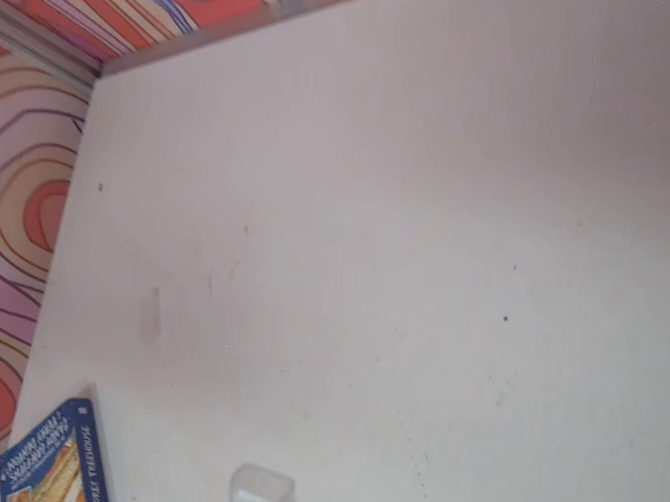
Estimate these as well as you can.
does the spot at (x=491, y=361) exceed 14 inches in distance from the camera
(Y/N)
N
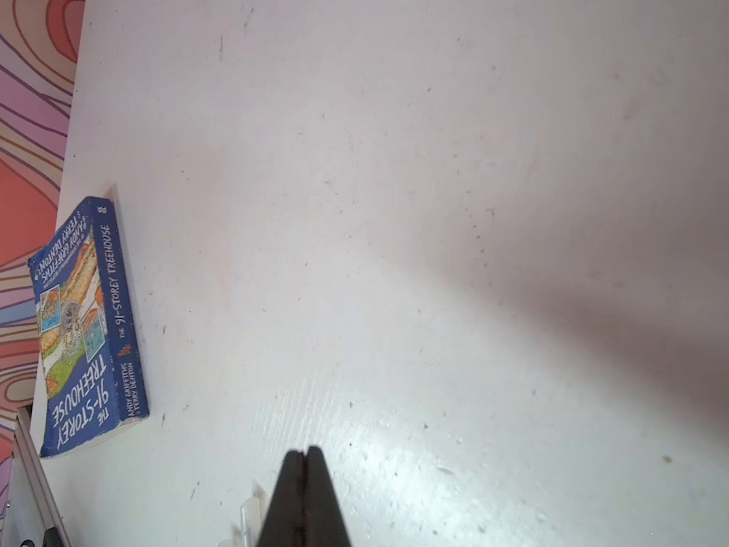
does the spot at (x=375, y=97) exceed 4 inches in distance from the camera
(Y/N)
Y
